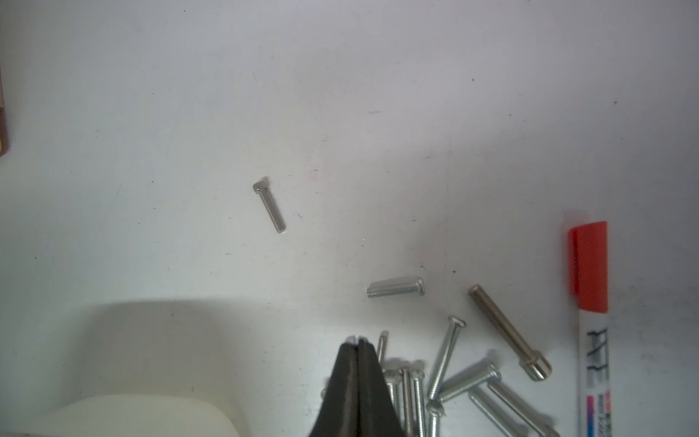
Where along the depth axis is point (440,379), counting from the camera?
13.4 centimeters

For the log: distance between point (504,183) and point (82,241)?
31.0 centimeters

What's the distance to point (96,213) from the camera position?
19.6 centimeters

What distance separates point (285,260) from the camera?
16.1 centimeters

